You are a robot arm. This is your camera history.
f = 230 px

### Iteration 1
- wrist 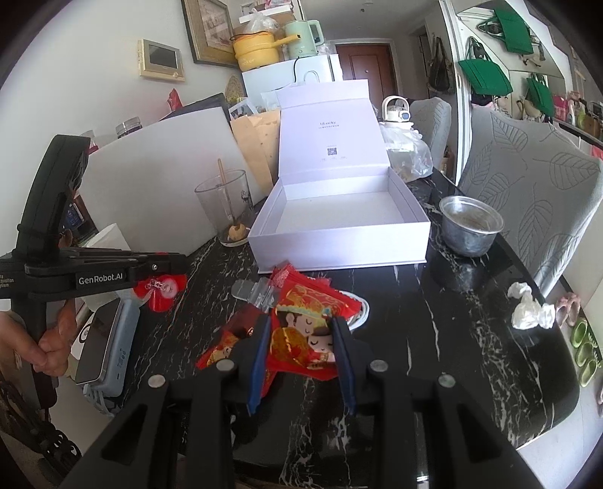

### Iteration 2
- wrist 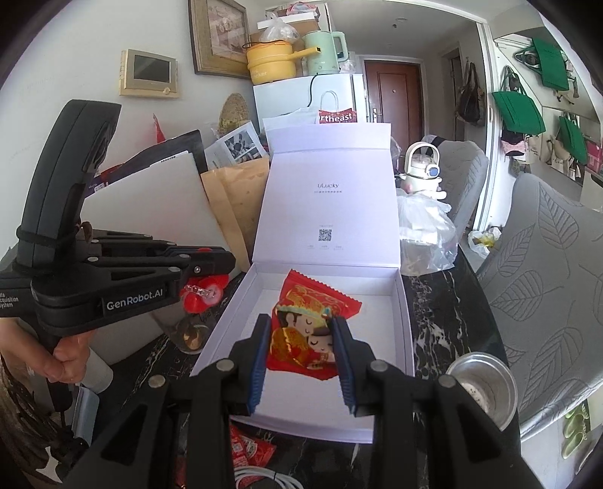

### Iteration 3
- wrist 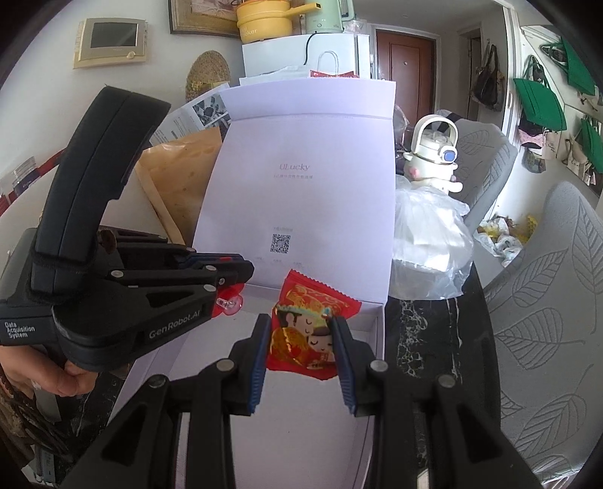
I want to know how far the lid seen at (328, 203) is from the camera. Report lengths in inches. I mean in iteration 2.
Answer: The distance between the lens and the lid seen at (328, 203) is 14.1 inches.
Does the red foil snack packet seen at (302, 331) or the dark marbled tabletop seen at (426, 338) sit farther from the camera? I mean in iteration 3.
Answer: Given the red foil snack packet seen at (302, 331) and the dark marbled tabletop seen at (426, 338), the farther one from the lens is the dark marbled tabletop.
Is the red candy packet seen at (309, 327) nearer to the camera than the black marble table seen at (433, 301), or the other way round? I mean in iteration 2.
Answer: In the comparison between the black marble table seen at (433, 301) and the red candy packet seen at (309, 327), the closer to the camera is the red candy packet.
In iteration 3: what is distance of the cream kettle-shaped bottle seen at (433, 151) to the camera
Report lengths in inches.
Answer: The cream kettle-shaped bottle seen at (433, 151) has a depth from the camera of 12.3 inches.
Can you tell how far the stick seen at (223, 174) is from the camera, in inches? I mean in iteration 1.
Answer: In camera coordinates, the stick seen at (223, 174) has a depth of 14.4 inches.
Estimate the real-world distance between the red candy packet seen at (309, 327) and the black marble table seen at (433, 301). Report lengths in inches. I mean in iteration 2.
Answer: The distance separating the red candy packet seen at (309, 327) and the black marble table seen at (433, 301) is roughly 11.5 inches.
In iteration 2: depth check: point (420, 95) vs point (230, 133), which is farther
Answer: Of point (420, 95) and point (230, 133), the camera is farther from point (420, 95).
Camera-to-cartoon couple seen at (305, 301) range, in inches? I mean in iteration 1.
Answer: The depth of the cartoon couple seen at (305, 301) is 5.0 inches.
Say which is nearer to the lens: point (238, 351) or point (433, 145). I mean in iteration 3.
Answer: Between point (238, 351) and point (433, 145), the lens is nearest to point (238, 351).
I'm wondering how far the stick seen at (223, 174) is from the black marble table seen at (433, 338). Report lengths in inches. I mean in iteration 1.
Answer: In the real scene, the black marble table seen at (433, 338) and the stick seen at (223, 174) are separated by 15.4 inches, point to point.
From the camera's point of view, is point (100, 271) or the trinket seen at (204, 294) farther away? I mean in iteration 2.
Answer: Of the trinket seen at (204, 294) and point (100, 271), the one farther from the camera is the trinket seen at (204, 294).
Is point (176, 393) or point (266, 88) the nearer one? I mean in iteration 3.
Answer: In the depth comparison of point (176, 393) and point (266, 88), the closer one is point (176, 393).
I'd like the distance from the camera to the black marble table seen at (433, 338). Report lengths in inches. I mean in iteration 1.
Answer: The camera sees the black marble table seen at (433, 338) at a depth of 7.4 inches.
